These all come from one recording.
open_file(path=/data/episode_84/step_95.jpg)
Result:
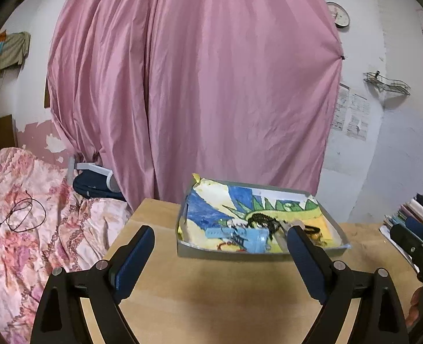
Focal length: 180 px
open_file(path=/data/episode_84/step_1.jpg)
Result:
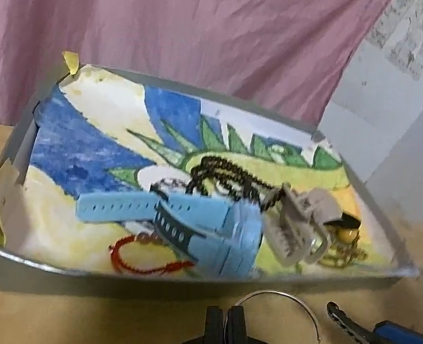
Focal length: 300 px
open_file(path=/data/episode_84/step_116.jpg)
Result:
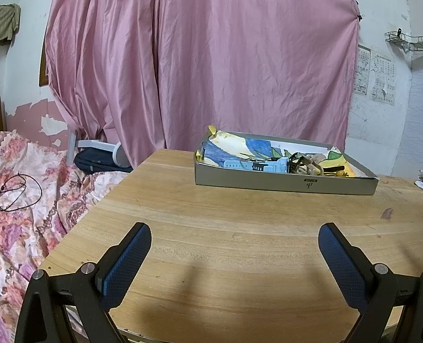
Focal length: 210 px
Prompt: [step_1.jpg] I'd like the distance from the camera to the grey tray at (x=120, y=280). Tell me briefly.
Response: That's 126 millimeters.

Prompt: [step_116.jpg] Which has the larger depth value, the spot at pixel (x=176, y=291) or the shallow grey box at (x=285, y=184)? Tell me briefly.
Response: The shallow grey box at (x=285, y=184) is more distant.

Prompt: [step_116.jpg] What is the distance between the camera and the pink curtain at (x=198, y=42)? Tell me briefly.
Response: The camera is 818 millimeters from the pink curtain at (x=198, y=42).

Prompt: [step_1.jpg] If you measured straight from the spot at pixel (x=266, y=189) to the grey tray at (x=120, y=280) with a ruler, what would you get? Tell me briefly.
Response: 187 millimeters or so.

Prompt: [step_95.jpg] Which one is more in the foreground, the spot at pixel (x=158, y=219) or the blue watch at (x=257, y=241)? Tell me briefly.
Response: The nearer one is the blue watch at (x=257, y=241).

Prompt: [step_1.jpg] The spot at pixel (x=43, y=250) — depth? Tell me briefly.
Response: Its depth is about 142 millimeters.

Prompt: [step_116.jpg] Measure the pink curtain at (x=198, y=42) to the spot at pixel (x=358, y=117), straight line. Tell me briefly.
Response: That's roughly 918 millimeters.

